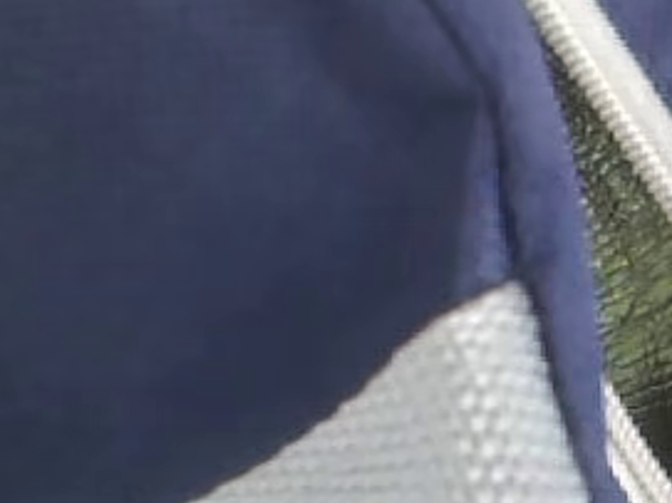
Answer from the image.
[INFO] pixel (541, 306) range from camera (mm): 98
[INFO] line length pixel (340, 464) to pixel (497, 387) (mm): 16
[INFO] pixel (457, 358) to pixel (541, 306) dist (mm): 8
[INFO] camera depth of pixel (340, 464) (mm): 103
